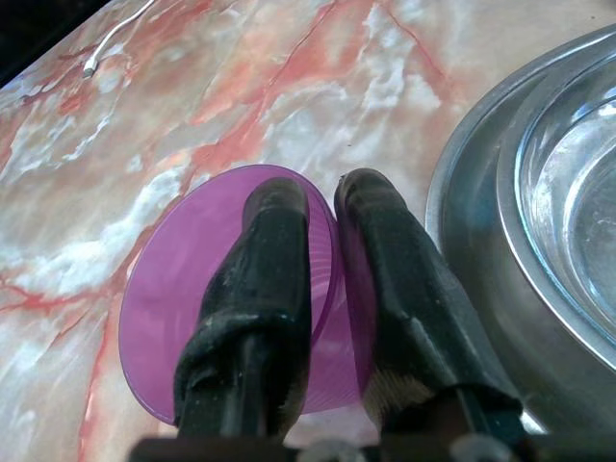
### Give the depth of the spot at (116, 417) relative to the camera.
(A) 12.2 cm
(B) 51.8 cm
(C) 19.7 cm
(D) 31.9 cm
(C) 19.7 cm

### Between the spot at (51, 116) and the spot at (531, 351), which is at greater depth?
(A) the spot at (531, 351)
(B) the spot at (51, 116)
(B) the spot at (51, 116)

### Range to the spot at (391, 29)?
(A) 28.3 cm
(B) 14.7 cm
(C) 54.5 cm
(D) 104.9 cm
(A) 28.3 cm

### Give the depth of the spot at (370, 64) relative to the camera.
(A) 45.4 cm
(B) 128.8 cm
(C) 76.5 cm
(D) 27.0 cm
(D) 27.0 cm

### Estimate the camera's range to the spot at (65, 332).
(A) 36.6 cm
(B) 24.7 cm
(C) 54.3 cm
(B) 24.7 cm

### How far is the spot at (138, 368) from me, looking through this camera?
(A) 8.0 cm
(B) 11.9 cm
(C) 5.4 cm
(D) 3.6 cm
(B) 11.9 cm

### Please compute the straight-line distance between the spot at (51, 116) and the spot at (370, 64).
(A) 38.9 cm
(B) 78.7 cm
(C) 19.2 cm
(D) 9.5 cm
(A) 38.9 cm

